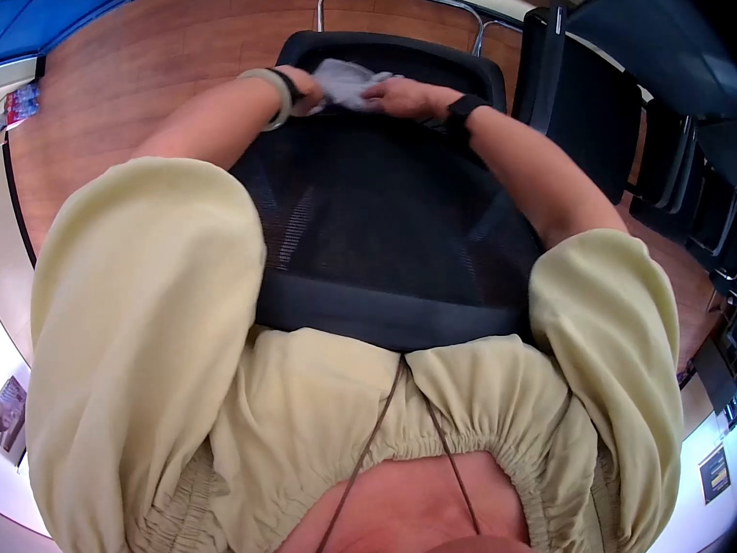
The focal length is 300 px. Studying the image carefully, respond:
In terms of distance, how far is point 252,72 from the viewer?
0.769 ft

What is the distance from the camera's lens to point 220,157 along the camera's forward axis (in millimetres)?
224

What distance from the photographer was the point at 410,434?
0.14m

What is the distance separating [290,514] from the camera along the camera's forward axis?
0.10 m

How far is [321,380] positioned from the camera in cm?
14.1

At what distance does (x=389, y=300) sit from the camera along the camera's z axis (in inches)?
7.51

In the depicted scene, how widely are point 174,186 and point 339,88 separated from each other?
1.246 ft

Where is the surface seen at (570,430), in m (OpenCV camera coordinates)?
(0.109, 0.078, 0.114)

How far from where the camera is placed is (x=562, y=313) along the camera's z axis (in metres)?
0.15

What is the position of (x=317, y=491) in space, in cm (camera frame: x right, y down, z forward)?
(-2.2, 10.5, 11.7)

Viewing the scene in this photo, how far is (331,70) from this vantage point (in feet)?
1.39

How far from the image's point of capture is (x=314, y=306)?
0.19m

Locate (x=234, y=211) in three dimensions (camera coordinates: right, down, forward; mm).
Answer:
(-71, -36, 146)
